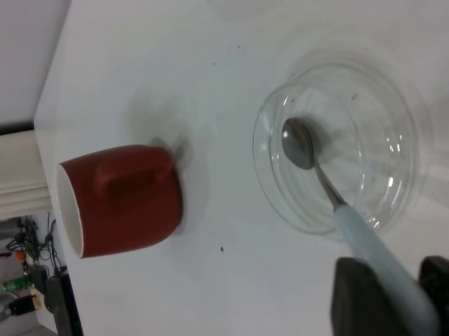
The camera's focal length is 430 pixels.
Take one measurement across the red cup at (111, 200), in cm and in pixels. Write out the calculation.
Physical span ≈ 11.1 cm
Opposite edges: (60, 211), (180, 187)
Span in pixels = sqrt((180 - 60)^2 + (211 - 187)^2) = 122 px
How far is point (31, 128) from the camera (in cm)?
94.1
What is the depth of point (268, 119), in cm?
25.3
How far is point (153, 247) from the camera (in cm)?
45.4
